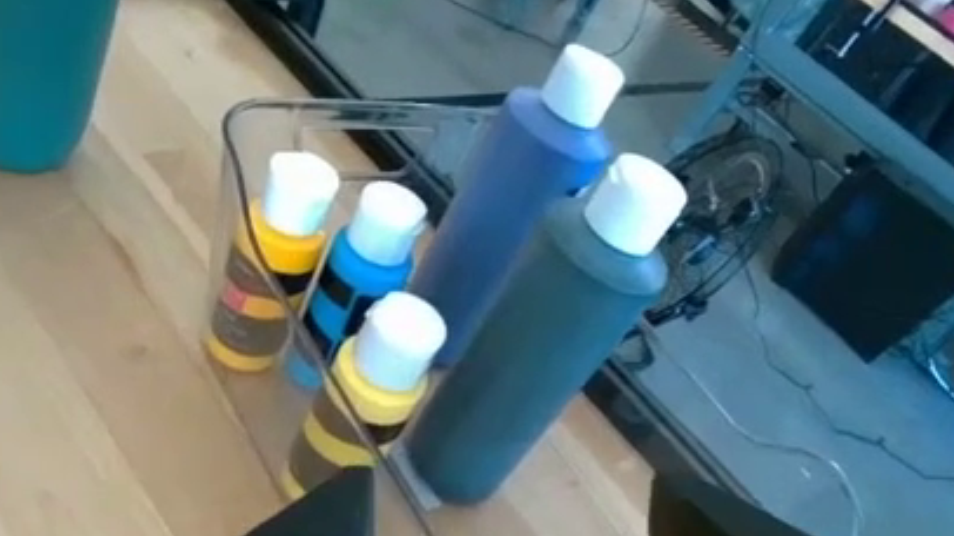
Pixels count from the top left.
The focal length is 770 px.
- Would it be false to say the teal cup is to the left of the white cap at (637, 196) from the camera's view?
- No.
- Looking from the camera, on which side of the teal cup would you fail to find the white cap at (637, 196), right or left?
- Left.
